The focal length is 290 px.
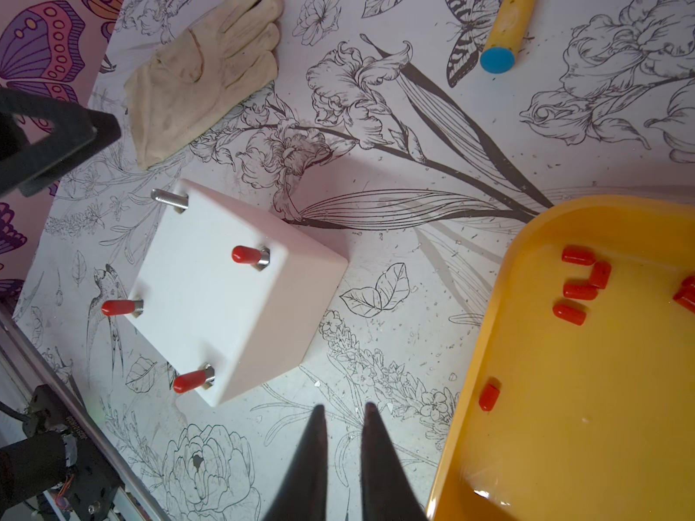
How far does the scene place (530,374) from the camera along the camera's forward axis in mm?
218

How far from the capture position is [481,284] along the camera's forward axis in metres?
0.236

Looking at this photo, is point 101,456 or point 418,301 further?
point 101,456

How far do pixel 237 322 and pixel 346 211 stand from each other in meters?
0.144

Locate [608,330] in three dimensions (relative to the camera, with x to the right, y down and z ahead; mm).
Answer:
(177, 44, 204)

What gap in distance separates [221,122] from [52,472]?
1.461 feet

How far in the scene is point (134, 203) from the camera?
1.270 feet

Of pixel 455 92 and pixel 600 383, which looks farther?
pixel 455 92

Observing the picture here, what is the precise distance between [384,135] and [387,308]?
0.488 feet

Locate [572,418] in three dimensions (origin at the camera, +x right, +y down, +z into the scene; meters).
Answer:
(0.155, 0.102, 0.208)

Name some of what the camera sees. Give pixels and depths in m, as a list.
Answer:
- glove (203, 71): 0.354 m
- table (429, 135): 0.259 m
- white box (226, 307): 0.184 m
- yellow tray (609, 450): 0.200 m

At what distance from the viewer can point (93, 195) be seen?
42.0cm

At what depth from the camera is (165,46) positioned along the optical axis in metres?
0.389

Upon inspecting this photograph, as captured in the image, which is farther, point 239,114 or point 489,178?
point 239,114

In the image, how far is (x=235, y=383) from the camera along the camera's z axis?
0.624ft

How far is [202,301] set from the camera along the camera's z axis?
0.191m

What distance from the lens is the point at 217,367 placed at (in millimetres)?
183

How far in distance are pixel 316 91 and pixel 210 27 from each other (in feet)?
0.579
